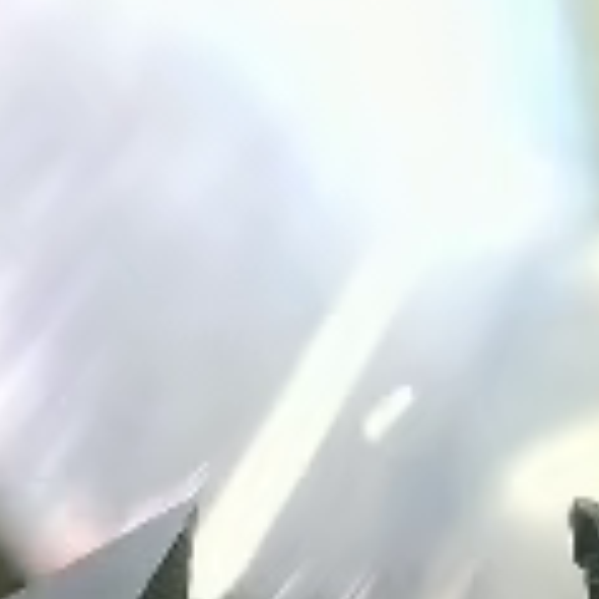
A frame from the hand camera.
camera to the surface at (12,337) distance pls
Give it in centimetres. 29.4 cm
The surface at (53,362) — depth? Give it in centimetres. 30.5 cm
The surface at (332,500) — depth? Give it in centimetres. 40.7 cm
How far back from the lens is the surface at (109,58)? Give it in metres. 0.328 m
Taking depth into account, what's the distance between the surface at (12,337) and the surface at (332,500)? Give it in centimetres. 14.9 cm
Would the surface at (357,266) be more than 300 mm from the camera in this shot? yes
